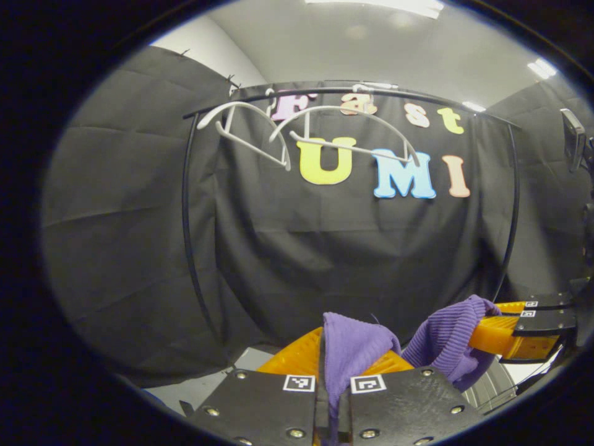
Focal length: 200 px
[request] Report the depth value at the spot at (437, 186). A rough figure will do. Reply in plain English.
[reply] I'd estimate 31 in.
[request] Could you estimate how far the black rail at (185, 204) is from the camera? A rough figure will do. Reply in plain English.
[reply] That's 20 in.
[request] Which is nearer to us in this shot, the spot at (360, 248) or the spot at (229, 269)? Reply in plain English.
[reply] It's the spot at (360, 248).
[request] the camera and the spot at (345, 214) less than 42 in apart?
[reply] Yes
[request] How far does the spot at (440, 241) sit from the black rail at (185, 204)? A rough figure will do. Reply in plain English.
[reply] approx 43 in
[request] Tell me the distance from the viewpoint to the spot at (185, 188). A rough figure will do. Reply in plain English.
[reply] Depth: 20 in.
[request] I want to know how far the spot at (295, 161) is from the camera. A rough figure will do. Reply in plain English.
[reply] Maybe 37 in.
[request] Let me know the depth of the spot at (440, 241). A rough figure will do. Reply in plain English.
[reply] 31 in or so.
